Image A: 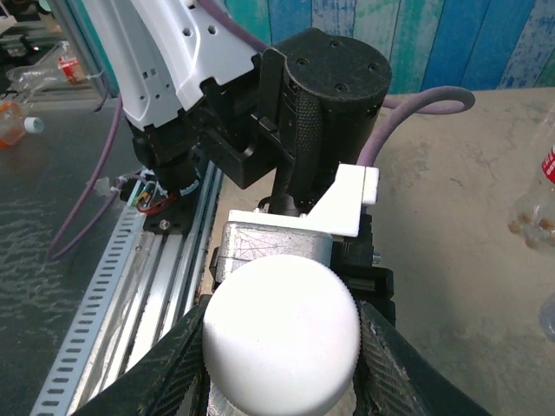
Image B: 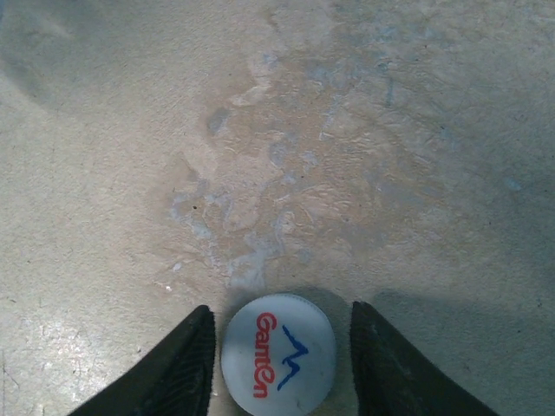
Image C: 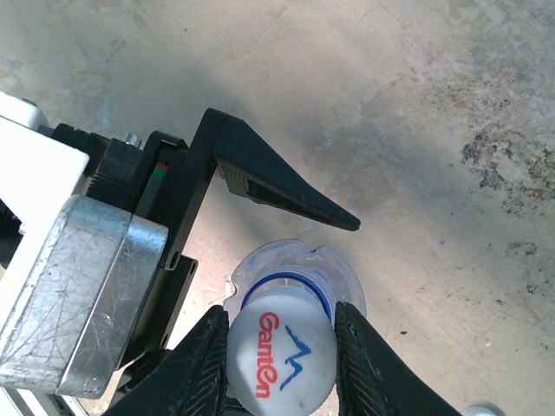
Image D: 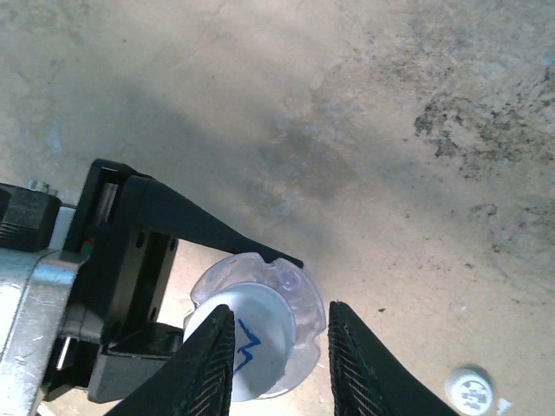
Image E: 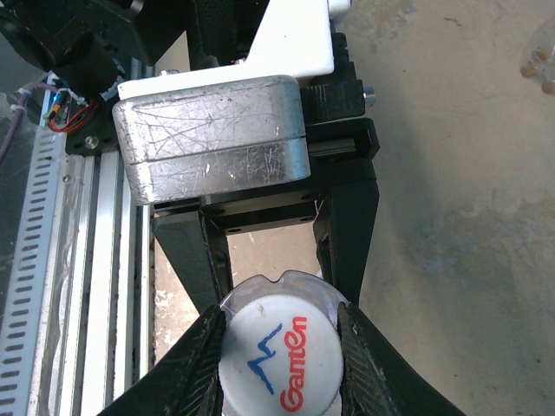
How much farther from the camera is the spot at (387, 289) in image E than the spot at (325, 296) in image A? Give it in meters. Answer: 0.212 m
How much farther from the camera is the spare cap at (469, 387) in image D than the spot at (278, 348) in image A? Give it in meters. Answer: 0.170 m
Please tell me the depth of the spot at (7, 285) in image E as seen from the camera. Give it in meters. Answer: 0.344 m
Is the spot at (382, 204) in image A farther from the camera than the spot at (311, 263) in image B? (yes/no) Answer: yes
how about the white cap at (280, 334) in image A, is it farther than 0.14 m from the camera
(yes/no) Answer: no
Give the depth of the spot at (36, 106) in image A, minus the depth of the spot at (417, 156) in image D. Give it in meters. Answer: 0.496 m
